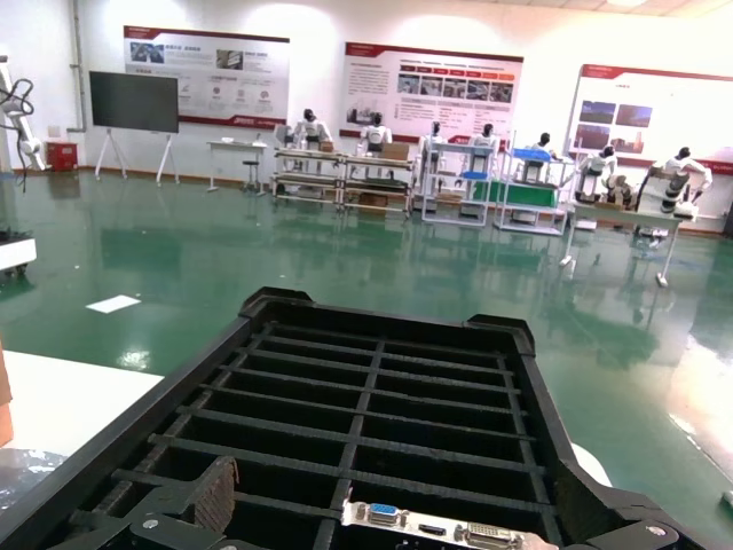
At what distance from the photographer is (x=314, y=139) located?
6270 millimetres

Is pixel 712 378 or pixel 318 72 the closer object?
pixel 712 378

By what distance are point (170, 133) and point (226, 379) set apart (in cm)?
713.5

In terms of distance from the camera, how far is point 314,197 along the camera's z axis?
253.43 inches

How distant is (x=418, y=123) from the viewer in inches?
254.49

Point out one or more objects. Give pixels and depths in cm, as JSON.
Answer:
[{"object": "card", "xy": [452, 529], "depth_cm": 26.0}, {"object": "container", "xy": [379, 391], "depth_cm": 43.7}]

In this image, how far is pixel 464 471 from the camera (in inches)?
13.48

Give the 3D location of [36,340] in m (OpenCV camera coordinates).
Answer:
(-1.613, 0.305, 2.150)

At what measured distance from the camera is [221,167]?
6.79 meters

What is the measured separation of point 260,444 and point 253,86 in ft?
22.75

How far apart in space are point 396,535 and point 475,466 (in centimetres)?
10.3

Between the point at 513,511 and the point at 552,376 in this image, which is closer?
the point at 513,511

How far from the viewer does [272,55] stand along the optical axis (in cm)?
633.1

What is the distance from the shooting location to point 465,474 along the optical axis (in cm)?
34.2

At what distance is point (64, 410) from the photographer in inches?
22.11

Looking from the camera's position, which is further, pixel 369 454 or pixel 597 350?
pixel 597 350

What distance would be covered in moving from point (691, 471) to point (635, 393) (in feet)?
1.95

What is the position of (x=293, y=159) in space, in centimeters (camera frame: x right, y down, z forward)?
(-105.0, -165.3, 628.3)
